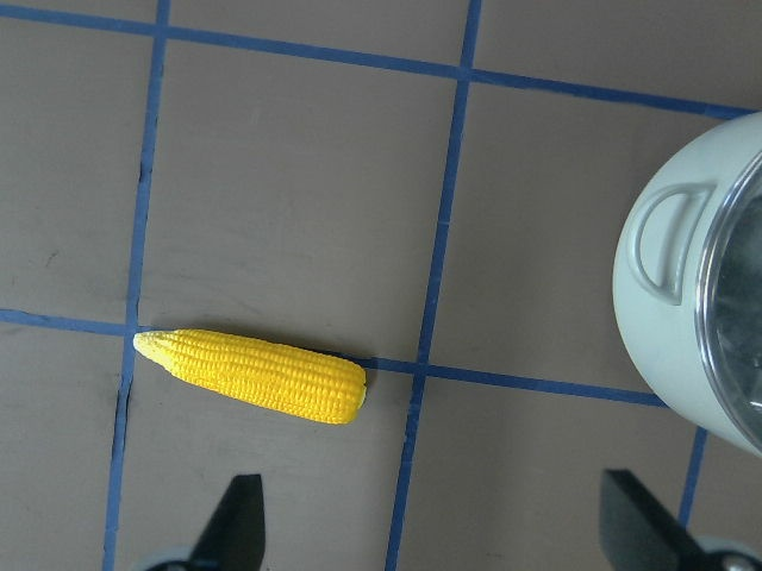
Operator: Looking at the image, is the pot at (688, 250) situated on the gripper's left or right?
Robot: Right.
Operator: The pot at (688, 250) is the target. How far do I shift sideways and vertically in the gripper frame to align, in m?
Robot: Right by 0.164 m / up by 0.062 m.
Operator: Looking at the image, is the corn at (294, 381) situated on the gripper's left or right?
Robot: Left.
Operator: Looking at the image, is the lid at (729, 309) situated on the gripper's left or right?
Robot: Right.
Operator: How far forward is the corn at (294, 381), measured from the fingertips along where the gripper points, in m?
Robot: Approx. 0.248 m.
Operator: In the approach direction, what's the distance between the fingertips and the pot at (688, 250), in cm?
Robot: Approx. 16.4 cm.
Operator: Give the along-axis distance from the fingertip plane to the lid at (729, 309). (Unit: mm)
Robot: Approx. 249 mm.
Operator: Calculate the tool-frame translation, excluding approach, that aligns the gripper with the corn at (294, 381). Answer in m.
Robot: Left by 0.079 m / down by 0.039 m.
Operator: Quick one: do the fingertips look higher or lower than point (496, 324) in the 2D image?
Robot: Lower.
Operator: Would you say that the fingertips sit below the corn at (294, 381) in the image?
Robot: Yes.
